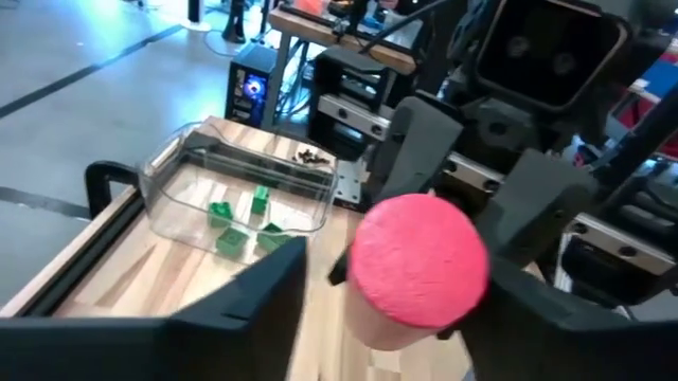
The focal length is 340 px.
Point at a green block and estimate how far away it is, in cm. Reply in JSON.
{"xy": [260, 200], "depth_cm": 56.2}
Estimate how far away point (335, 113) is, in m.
0.18
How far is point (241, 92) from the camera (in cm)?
200.9
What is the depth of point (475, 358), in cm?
8.5
